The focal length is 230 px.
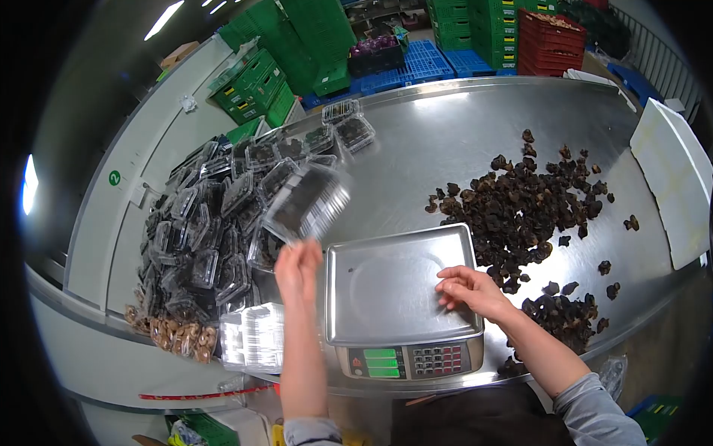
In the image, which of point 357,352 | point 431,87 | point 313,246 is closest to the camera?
point 313,246

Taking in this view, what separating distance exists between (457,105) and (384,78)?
2.006 m

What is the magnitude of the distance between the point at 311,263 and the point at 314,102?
291.4 cm

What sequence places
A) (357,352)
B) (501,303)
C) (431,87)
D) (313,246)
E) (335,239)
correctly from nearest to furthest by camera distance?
(501,303)
(313,246)
(357,352)
(335,239)
(431,87)

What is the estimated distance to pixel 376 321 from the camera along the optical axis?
18.21 inches

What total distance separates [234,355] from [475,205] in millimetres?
805

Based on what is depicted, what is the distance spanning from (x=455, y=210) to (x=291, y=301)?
486mm

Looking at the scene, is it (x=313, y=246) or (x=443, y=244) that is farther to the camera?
(x=443, y=244)

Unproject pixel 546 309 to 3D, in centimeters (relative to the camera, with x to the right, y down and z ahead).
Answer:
(46.2, 21.5, 39.5)

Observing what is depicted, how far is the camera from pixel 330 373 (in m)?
0.626

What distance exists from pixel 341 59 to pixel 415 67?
926 millimetres

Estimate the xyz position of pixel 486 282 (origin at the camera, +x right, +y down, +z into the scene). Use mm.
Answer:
(200, 93, 312)

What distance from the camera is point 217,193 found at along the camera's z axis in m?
0.848

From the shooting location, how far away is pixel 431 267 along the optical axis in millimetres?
468

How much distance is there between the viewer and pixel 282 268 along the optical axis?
1.244 ft

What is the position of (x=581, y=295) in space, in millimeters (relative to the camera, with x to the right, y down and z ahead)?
(598, 198, 375)

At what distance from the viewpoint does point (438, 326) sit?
0.411 m

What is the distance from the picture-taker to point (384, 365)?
1.510ft

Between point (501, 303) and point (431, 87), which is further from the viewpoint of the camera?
point (431, 87)

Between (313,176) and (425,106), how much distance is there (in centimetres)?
67.1

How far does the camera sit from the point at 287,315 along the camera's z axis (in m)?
0.348

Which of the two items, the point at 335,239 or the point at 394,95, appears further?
the point at 394,95

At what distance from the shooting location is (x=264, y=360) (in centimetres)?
49.4
